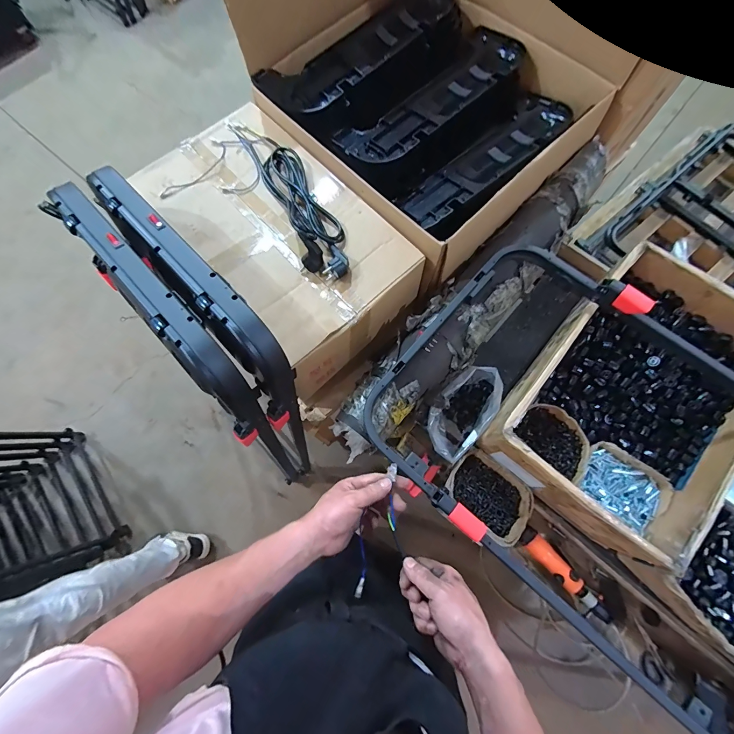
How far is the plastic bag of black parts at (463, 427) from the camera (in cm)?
75.2
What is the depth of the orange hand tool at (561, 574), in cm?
70.2
